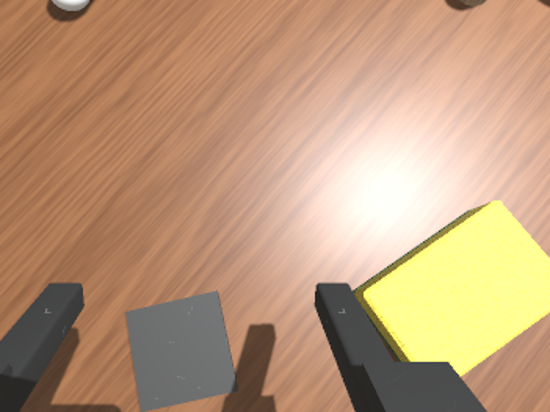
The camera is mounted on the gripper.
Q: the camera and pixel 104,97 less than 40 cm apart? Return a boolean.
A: True
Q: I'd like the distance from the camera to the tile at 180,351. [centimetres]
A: 23.8 cm
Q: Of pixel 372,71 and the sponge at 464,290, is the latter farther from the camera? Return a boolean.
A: False
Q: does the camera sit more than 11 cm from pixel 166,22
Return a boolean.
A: True
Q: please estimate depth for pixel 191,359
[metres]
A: 0.237 m
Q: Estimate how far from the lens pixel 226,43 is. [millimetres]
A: 279 mm
